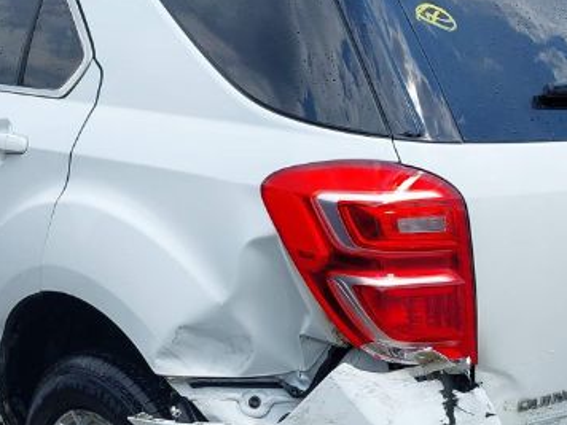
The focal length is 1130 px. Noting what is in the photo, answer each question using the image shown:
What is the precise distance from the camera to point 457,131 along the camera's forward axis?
2189 millimetres

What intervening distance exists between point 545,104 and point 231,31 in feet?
2.21

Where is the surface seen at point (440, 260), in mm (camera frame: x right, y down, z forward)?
(290, 89, 2103)

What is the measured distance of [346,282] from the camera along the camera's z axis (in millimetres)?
2098

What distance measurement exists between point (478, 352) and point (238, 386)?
0.49m

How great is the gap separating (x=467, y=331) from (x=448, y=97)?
18.1 inches

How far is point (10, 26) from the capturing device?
120 inches

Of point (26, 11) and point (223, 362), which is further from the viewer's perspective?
point (26, 11)

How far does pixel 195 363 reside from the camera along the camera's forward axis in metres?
2.29

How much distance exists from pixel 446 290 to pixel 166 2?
966 millimetres

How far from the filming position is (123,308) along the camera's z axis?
94.7 inches

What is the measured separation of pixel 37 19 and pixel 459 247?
4.61 feet

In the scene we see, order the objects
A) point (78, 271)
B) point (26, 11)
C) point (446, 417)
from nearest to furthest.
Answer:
point (446, 417) → point (78, 271) → point (26, 11)

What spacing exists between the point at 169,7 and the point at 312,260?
780mm

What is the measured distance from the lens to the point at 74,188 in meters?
2.60

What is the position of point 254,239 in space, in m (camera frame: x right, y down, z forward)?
(-0.06, 0.05, 2.20)

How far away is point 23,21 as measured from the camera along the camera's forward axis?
3.01 metres

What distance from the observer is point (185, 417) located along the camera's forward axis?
7.67ft

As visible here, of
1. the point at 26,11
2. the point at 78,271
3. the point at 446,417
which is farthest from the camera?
the point at 26,11

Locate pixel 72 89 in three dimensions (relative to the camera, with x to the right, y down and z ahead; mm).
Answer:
(-515, -299, 2749)

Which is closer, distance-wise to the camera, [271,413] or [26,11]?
[271,413]

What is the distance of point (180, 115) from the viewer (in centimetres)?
245
